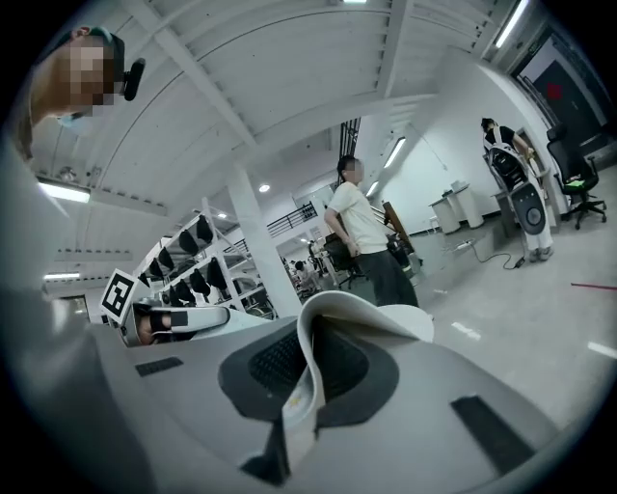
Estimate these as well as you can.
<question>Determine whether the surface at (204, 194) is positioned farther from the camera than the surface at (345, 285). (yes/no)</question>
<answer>no</answer>
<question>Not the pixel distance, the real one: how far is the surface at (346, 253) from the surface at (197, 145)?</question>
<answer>Somewhere around 3.1 metres.</answer>
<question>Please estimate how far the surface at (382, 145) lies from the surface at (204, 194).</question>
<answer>Just about 3.8 metres.</answer>
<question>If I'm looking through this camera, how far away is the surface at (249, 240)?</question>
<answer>I'd say 1.6 metres.</answer>
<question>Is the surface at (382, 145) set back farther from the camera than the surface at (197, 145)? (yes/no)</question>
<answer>yes</answer>
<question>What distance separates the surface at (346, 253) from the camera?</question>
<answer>Close to 3.1 metres.</answer>
